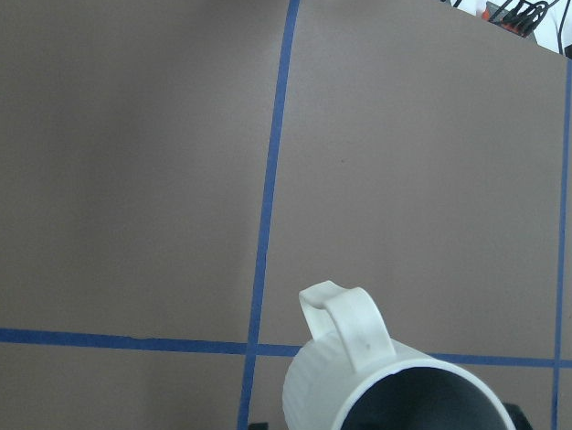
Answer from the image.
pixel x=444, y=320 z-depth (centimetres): 45
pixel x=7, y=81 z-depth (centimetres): 32
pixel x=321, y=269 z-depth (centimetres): 40
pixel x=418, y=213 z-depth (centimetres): 45
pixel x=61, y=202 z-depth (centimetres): 33
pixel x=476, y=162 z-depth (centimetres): 49
